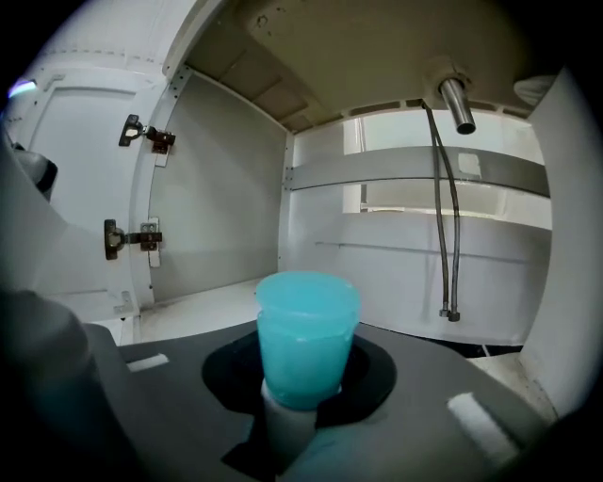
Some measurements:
Pixel (232, 299) vs pixel (288, 198), which is nearer the lens?
=> pixel (232, 299)
Farther one, pixel (218, 168) or pixel (235, 215)?
=> pixel (235, 215)
How far apart are pixel (431, 240) and pixel (235, 215) in real space, point to point?
=> roughly 50 centimetres
Is pixel (431, 240) nearer than 20 centimetres to the camera or not?
=> no
Give the 3D distance separating pixel (288, 198) and pixel (218, 168).
=> roughly 26 centimetres
How far from the camera would you say pixel (277, 143) is?
=> roughly 42 centimetres
Is pixel (275, 180) at less than 55 centimetres from the camera?
=> yes
